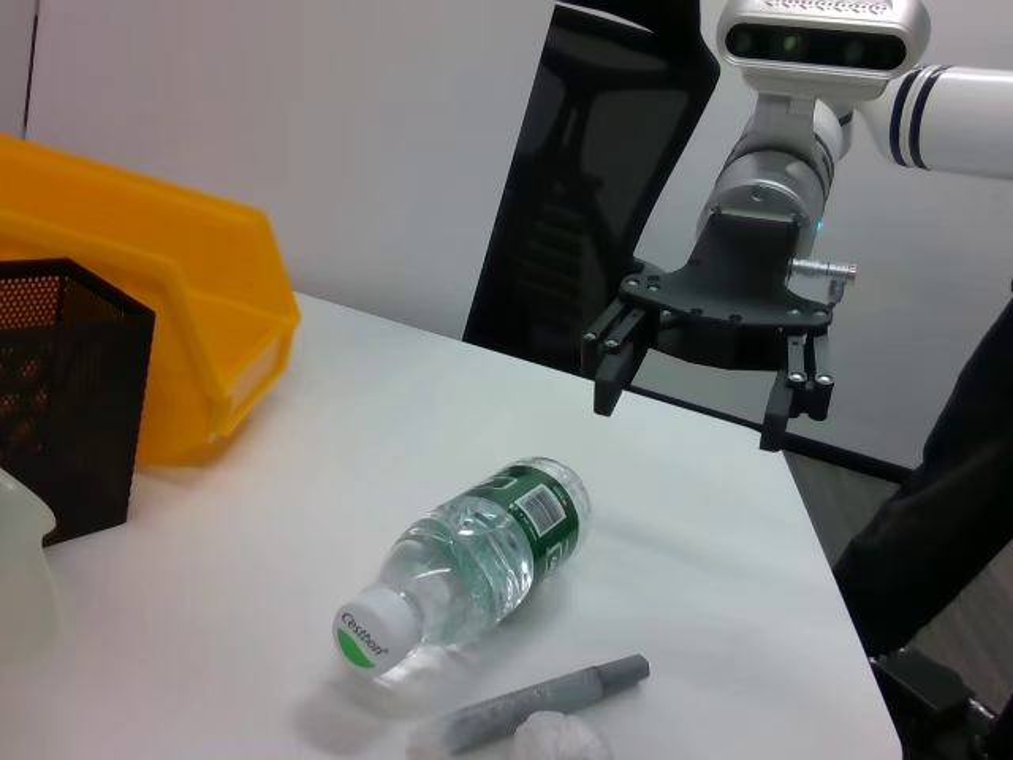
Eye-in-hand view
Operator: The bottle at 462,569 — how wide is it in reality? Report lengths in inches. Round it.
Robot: approximately 2 in
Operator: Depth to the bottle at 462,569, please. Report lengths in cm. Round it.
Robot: approximately 43 cm
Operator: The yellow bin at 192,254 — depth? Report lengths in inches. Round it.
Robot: approximately 23 in
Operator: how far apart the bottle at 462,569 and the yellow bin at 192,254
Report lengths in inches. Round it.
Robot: approximately 11 in
